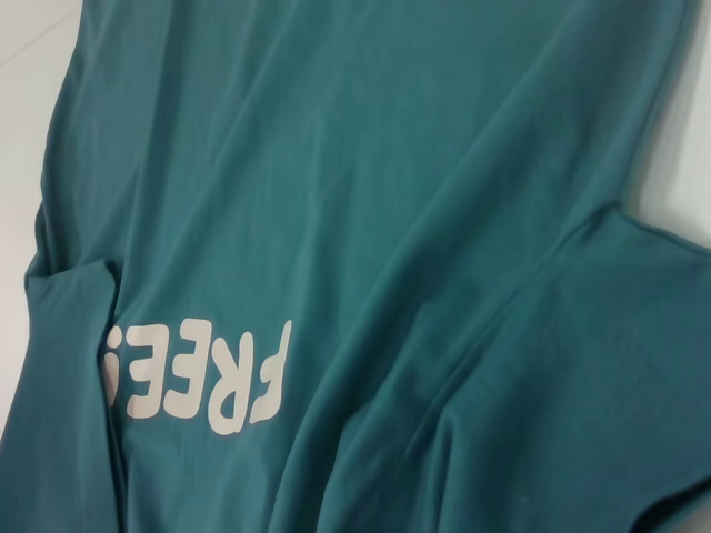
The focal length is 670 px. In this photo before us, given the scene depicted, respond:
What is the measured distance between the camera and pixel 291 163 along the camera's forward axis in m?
0.340

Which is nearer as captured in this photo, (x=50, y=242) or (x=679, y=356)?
(x=679, y=356)

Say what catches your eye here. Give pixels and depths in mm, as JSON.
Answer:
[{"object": "shirt", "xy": [367, 167], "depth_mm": 303}]

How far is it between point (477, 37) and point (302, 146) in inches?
4.03

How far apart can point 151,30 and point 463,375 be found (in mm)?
373

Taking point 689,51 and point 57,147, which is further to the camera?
point 57,147

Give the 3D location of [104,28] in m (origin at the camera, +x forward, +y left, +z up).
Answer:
(0.536, 0.202, 0.190)

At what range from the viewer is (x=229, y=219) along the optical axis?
0.366 m

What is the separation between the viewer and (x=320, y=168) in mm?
324

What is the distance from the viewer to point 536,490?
0.215 metres

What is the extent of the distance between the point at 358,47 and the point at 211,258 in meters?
0.136

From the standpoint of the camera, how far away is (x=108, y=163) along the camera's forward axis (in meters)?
0.484

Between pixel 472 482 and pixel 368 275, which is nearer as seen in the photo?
pixel 472 482

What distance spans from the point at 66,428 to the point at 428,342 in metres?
0.279

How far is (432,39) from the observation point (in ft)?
0.969

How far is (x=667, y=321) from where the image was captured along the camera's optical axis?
0.204 metres

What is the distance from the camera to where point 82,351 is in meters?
0.427

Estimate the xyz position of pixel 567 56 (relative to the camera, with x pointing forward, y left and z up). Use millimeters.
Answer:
(246, -74, 77)
